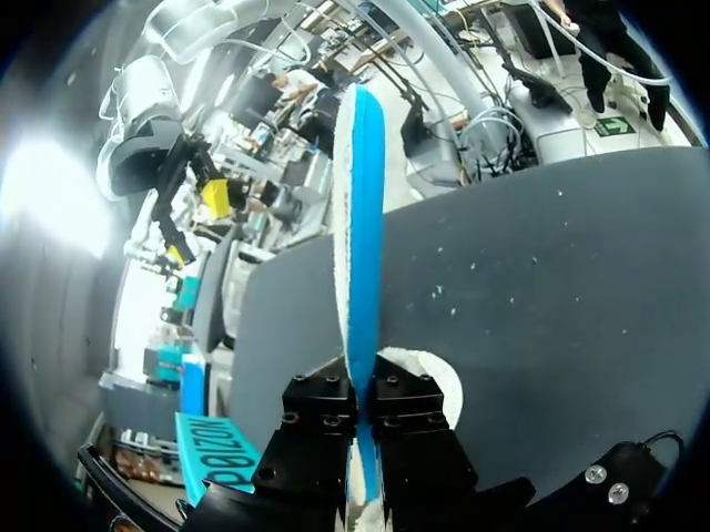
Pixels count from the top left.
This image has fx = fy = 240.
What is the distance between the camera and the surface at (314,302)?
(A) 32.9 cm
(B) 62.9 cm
(A) 32.9 cm
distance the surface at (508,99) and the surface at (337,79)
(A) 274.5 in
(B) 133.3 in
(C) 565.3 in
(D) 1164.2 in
(B) 133.3 in
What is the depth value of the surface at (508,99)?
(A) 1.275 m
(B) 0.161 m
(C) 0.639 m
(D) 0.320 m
(C) 0.639 m
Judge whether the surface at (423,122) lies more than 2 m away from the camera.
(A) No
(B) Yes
(A) No
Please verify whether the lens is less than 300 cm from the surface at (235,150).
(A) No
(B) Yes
(B) Yes
